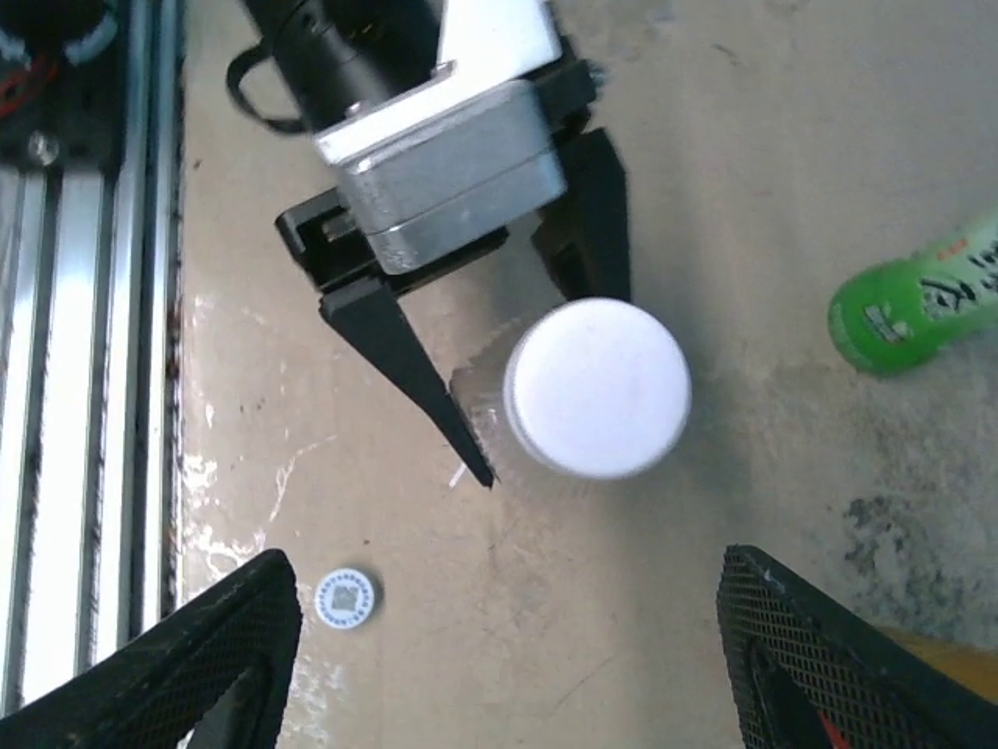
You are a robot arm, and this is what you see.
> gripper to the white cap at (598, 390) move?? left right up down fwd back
right: 0.7 in; up: 0.4 in; forward: 1.7 in
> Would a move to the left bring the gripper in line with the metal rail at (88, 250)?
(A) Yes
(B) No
A
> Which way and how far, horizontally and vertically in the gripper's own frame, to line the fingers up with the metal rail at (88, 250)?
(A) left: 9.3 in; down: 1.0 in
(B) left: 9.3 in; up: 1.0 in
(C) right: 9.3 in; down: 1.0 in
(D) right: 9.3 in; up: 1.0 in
A
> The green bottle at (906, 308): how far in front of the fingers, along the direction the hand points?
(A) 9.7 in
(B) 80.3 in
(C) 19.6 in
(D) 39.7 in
A
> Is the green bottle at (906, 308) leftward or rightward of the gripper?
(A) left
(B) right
B
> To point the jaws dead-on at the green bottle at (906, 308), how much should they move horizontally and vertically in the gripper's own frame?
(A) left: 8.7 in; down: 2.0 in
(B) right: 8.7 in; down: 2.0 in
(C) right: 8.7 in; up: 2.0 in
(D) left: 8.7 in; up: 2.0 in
B
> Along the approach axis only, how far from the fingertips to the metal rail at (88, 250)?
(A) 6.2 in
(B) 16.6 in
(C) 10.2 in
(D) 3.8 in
C
